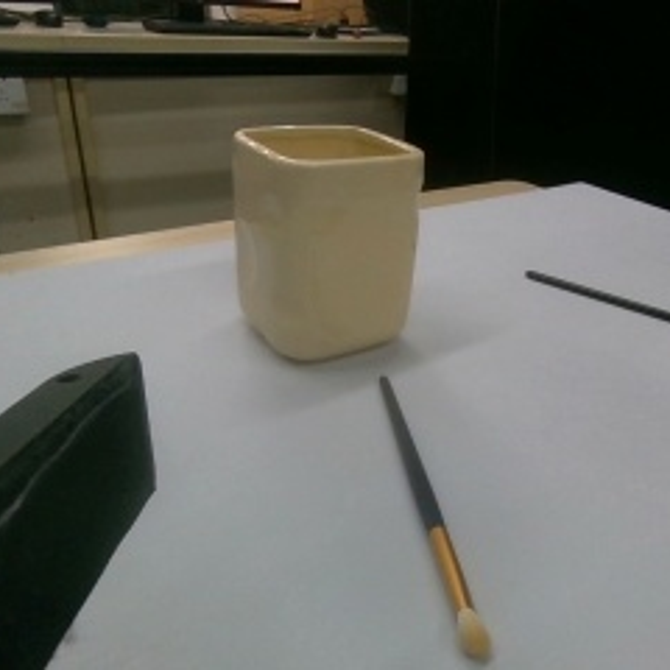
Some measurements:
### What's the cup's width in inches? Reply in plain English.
I'd say 3.8 inches.

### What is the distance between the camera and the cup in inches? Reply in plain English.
Roughly 10.9 inches.

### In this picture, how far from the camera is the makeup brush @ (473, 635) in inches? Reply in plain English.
It's about 7.4 inches away.

